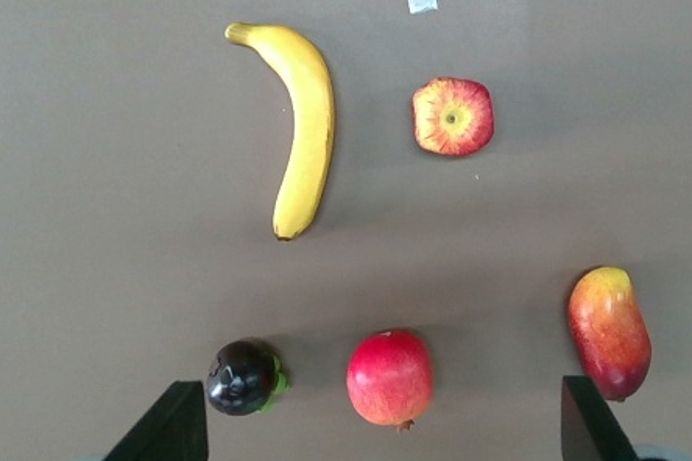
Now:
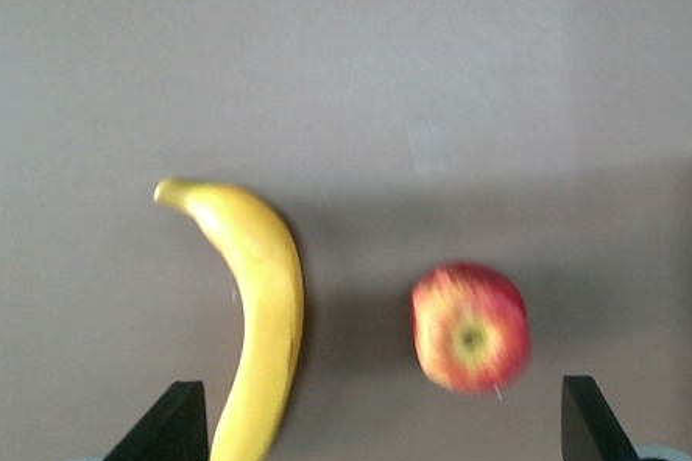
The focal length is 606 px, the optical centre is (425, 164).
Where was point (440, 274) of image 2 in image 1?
[431, 81]
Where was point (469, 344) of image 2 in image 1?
[452, 120]
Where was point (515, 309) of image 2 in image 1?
[483, 98]
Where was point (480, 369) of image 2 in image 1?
[458, 135]
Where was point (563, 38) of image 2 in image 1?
out of view
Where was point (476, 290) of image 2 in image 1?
[456, 86]
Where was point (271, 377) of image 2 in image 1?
[315, 157]
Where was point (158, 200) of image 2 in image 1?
[228, 38]
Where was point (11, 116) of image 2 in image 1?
out of view
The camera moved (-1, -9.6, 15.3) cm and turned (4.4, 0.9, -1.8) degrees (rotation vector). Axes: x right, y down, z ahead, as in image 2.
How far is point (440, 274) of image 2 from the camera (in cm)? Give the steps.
Match in image 1: (431, 81)
Lens distortion: small
Without the rotation = (431, 81) rotated by (-4.4, -0.9, 1.8) degrees = (423, 128)
Parallax in y = 128 − 274 = -146 px
Pixels from centre = 128 − 164 = -36 px
Depth = (focal length × move down − pixels from centre × move ahead) / parallax = (606 × (-9.6) − (-36) × 15.3) / (-146) = (-5817.6 − (-550.8)) / (-146) = -5266.8 / (-146) = 36.1 cm
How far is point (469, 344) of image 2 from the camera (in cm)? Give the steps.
Match in image 1: (452, 120)
Lens distortion: small
Without the rotation = (452, 120) rotated by (-4.4, -0.9, 1.8) degrees = (443, 167)
Parallax in y = 167 − 344 = -177 px
Pixels from centre = 167 − 164 = 3 px
Depth = (focal length × move down − pixels from centre × move ahead) / parallax = (606 × (-9.6) − 3 × 15.3) / (-177) = (-5817.6 − 45.9) / (-177) = -5863.5 / (-177) = 33.1 cm
